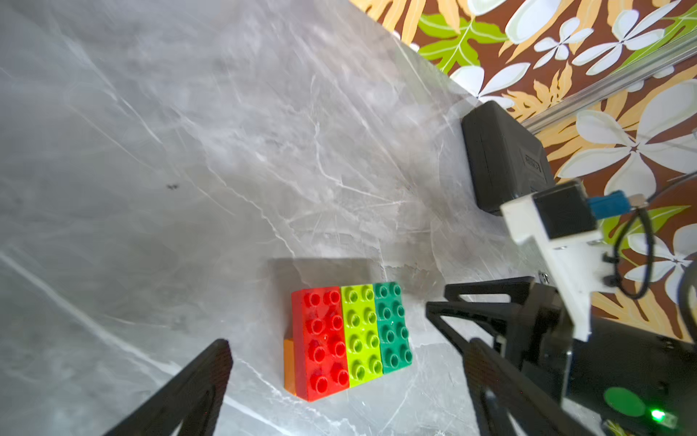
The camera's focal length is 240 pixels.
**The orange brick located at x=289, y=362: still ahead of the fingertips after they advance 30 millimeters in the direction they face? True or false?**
True

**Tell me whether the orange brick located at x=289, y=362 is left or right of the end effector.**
left

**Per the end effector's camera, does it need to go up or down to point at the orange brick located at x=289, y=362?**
down

